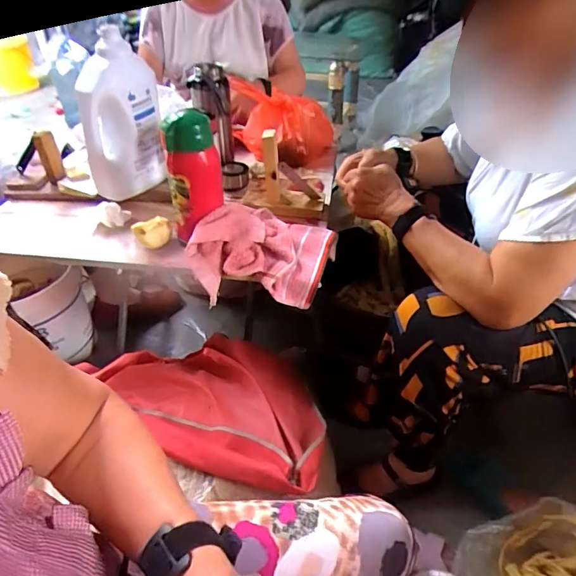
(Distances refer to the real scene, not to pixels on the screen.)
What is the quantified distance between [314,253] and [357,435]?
19.40 inches

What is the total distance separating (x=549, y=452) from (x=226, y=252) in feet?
2.586

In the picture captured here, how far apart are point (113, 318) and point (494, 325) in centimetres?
97.6

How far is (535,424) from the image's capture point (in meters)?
0.931

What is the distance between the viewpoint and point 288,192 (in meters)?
0.854

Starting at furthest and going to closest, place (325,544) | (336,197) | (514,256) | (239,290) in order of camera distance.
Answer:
(239,290)
(336,197)
(514,256)
(325,544)

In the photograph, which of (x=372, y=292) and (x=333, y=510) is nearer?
(x=333, y=510)

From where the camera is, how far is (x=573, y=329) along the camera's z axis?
0.666 metres

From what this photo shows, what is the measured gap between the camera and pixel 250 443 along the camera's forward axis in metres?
0.709

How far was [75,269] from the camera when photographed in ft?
3.723

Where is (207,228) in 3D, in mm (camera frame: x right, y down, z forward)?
(-121, -89, 664)

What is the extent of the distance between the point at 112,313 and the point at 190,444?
65.0 cm

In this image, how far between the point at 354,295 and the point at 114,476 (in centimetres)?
76.1

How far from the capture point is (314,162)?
1.115 metres

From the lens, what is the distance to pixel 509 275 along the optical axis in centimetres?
55.5

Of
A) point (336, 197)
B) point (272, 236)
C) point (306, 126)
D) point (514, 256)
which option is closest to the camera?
point (514, 256)

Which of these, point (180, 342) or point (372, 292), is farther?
point (180, 342)

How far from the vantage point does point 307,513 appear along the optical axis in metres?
0.443

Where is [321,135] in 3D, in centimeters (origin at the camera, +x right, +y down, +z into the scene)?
(7.7, -34.4, 99.4)

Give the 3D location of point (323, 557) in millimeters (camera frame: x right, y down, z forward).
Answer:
(33, 251, 409)

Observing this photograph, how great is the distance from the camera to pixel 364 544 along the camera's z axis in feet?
1.371

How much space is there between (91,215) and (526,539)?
0.944 meters

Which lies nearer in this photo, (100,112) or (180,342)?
(100,112)
